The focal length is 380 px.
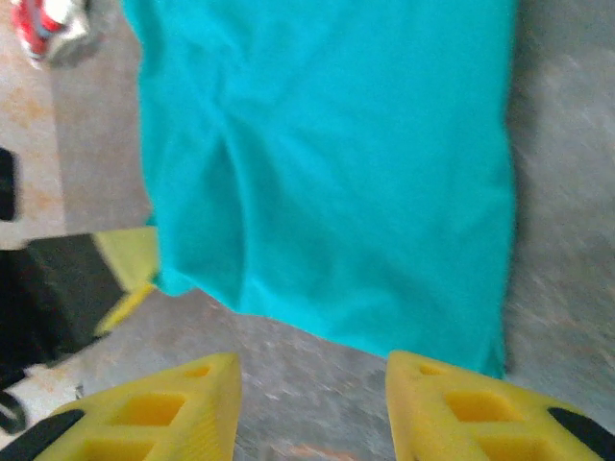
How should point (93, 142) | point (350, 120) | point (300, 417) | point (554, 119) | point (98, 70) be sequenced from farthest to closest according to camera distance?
1. point (93, 142)
2. point (98, 70)
3. point (300, 417)
4. point (350, 120)
5. point (554, 119)

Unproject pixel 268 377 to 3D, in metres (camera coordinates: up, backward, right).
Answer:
(-0.085, -0.210, -0.024)

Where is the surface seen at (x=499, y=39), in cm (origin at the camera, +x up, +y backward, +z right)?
(5.3, -10.5, 5.3)

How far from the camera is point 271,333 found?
0.20 m

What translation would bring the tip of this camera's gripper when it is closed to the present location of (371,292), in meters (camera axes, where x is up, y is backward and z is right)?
(0.010, -0.049, 0.022)

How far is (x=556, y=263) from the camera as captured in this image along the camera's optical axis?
0.10 m

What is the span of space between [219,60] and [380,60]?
10.5 cm

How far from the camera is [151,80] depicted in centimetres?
24.2

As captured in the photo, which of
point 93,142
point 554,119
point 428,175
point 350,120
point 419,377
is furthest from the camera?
point 93,142

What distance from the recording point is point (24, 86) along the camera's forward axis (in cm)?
57.0

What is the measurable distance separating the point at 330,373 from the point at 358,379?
0.02 meters

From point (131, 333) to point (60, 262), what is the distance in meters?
0.23

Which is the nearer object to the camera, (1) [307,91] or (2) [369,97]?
(2) [369,97]

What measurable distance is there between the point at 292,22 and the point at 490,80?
0.10 meters

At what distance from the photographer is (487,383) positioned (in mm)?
72

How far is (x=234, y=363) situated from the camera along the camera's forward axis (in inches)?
3.36

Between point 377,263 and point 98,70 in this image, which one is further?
point 98,70

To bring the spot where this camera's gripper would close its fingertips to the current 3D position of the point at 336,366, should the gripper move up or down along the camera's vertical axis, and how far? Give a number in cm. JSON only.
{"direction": "down", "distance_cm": 2.8}

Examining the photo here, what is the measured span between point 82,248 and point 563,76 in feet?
0.69

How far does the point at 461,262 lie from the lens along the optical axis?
0.12 m

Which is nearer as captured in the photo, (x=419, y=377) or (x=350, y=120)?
(x=419, y=377)

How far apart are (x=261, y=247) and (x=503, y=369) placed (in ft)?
0.35

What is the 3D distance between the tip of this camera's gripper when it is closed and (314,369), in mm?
94

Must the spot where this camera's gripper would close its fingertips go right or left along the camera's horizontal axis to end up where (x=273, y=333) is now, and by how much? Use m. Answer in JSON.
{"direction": "left", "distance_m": 0.021}

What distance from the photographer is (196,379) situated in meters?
0.07

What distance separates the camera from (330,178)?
0.16 m

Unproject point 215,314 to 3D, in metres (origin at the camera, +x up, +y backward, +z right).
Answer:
(-0.058, -0.248, -0.063)
